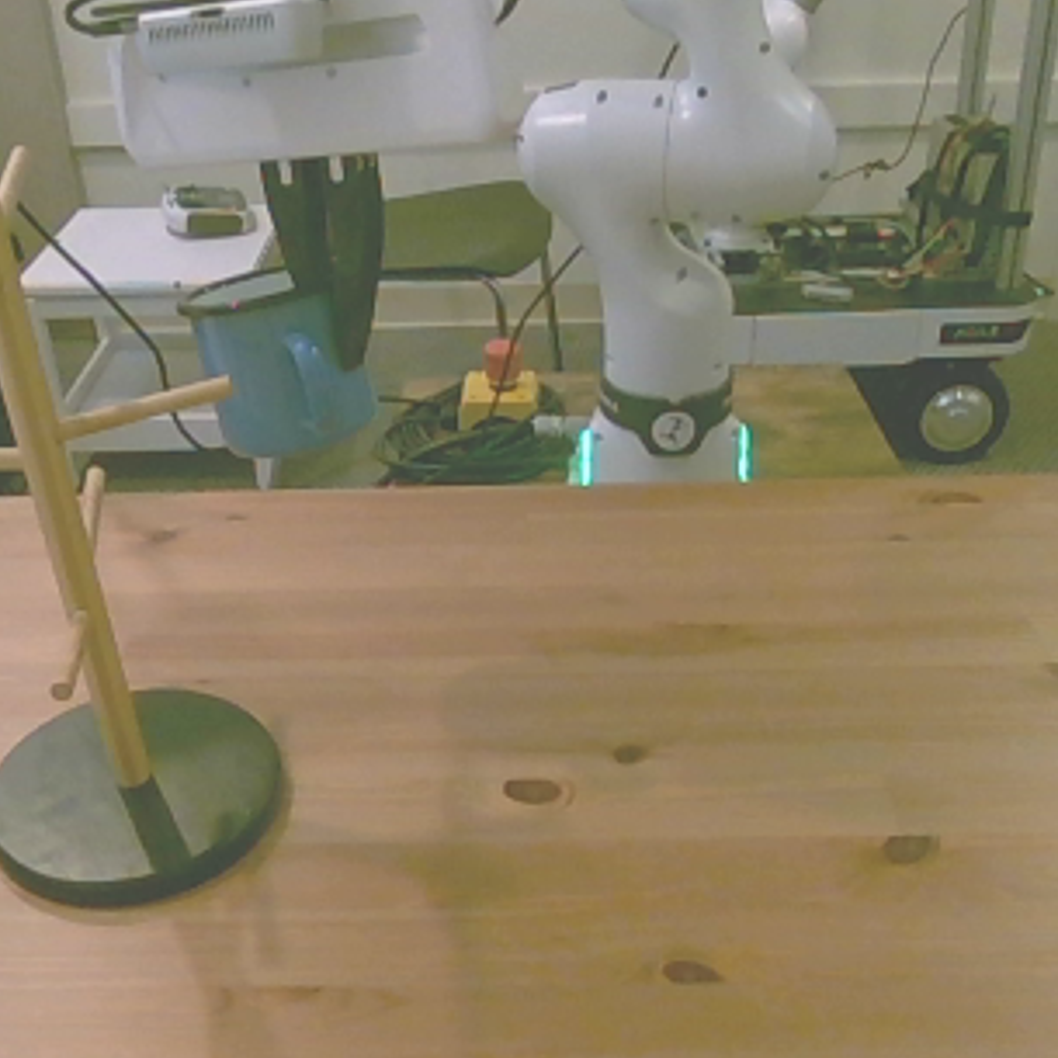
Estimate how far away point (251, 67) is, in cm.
60.8
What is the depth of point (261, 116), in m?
0.615
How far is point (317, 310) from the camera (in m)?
0.651
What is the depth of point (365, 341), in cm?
66.3
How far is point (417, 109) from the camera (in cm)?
58.1
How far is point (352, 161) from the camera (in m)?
0.612
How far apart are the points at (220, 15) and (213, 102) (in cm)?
3.8
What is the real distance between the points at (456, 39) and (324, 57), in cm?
6.5
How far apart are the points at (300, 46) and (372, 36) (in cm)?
3.7
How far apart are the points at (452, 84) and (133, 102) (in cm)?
16.9
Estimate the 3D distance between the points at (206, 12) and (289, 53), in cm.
4.2
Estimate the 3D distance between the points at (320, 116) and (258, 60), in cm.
3.9
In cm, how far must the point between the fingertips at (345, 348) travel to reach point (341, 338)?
1.5
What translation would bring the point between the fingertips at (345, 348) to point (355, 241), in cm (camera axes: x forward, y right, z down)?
-3.7, 0.8, -4.4
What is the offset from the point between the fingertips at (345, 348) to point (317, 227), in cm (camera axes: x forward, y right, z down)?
-2.8, -1.1, -5.3
